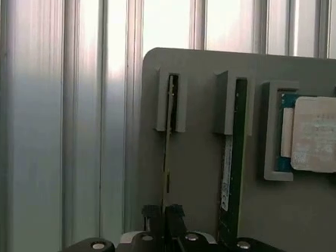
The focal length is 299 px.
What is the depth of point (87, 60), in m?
0.187
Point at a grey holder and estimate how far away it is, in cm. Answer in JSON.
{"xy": [200, 174], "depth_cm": 18.2}
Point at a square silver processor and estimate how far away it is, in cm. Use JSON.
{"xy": [323, 134], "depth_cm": 17.0}
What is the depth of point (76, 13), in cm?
18.8
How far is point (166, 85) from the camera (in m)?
0.159
